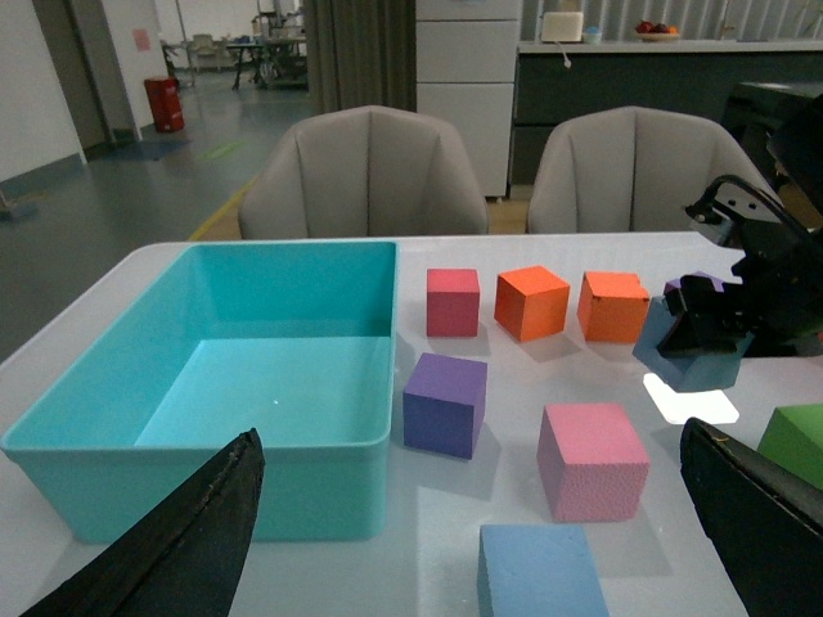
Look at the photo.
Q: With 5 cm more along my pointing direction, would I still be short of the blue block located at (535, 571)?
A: yes
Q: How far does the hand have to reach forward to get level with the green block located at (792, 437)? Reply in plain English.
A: To be level with the green block located at (792, 437), the gripper must still advance 7.7 in.
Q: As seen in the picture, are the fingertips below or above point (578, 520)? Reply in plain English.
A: In the picture, the fingertips are above point (578, 520).
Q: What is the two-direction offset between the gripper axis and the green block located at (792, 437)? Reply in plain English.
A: In the gripper frame, pointing the fingers straight at the green block located at (792, 437) calls for a shift of 10.5 in to the right and 7.4 in down.
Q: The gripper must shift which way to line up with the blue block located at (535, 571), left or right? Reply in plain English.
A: Relative to the gripper, the blue block located at (535, 571) is on the right.
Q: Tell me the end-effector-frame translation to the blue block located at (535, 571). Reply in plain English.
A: The hand-frame displacement from the fingertips to the blue block located at (535, 571) is 2.3 in to the right, 7.4 in down and 3.6 in forward.
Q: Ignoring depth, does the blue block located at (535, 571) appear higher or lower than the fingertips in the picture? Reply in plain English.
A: In the picture, the blue block located at (535, 571) appears lower than the fingertips.
